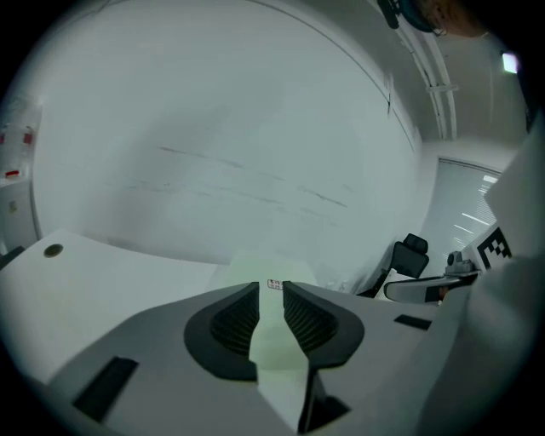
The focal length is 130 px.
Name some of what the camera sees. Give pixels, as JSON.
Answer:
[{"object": "black office chair", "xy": [407, 255]}]

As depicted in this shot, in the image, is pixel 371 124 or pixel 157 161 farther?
pixel 371 124

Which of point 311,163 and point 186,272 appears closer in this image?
point 186,272

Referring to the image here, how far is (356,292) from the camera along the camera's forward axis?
137.3 centimetres

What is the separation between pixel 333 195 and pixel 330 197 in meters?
0.02

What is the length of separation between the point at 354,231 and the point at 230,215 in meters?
0.90

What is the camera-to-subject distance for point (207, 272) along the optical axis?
1.071 ft

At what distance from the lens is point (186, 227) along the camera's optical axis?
1.586 feet

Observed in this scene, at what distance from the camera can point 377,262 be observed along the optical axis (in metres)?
1.32

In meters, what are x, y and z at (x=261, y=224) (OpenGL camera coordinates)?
(-0.049, -0.029, -0.604)

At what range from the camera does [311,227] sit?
720 millimetres

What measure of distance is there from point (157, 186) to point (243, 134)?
399 mm

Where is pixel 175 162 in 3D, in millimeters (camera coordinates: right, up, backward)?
(-361, 210, -394)

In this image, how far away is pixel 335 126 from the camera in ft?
1.88

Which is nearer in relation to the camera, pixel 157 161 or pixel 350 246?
pixel 157 161

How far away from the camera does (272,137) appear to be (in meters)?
0.49

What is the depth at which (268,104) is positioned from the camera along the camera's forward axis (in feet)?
1.43

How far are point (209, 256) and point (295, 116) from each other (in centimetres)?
76.8
